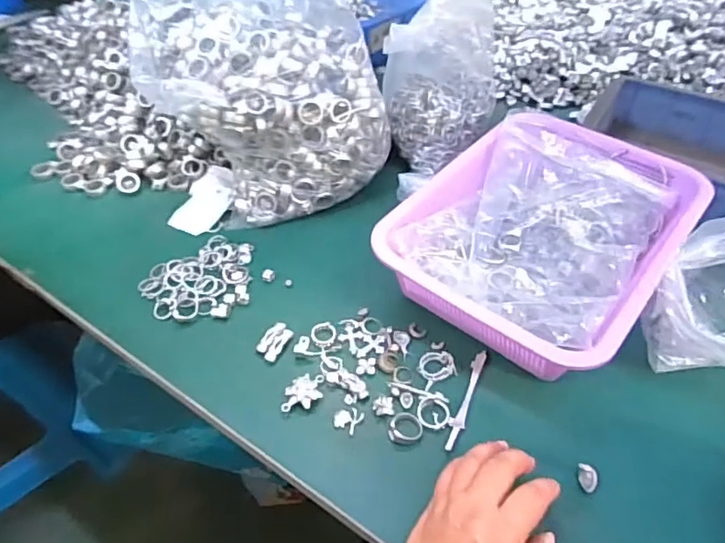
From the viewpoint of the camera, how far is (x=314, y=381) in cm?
46.9

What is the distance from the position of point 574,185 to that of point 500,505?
0.335 m

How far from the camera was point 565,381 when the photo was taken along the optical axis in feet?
1.559

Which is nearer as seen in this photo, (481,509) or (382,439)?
(481,509)

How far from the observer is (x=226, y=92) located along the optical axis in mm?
517

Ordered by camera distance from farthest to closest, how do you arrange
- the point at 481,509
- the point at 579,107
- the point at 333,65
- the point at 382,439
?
the point at 579,107 > the point at 333,65 > the point at 382,439 > the point at 481,509

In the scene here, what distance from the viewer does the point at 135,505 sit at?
107.8 centimetres

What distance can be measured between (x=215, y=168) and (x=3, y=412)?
34.09 inches

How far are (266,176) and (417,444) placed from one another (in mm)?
324

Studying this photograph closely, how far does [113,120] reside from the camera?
684mm

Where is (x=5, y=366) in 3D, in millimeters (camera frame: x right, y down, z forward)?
(-563, 149, 857)

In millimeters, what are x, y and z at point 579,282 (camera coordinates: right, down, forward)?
(200, 10, 504)

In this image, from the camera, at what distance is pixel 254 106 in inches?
20.68

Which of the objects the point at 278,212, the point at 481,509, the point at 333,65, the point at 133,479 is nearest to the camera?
the point at 481,509

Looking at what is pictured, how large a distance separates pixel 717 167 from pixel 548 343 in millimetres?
443

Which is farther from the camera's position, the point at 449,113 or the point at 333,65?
the point at 449,113

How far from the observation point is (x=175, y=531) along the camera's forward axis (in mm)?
1071

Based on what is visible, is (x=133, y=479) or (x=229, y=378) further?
(x=133, y=479)

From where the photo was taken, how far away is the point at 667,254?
45.6 centimetres

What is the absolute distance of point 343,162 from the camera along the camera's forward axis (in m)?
0.585

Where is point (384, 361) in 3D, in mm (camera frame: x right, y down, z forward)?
(20, 80, 489)

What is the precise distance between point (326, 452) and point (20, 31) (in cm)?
88.8

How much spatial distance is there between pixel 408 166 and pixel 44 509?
0.968 m
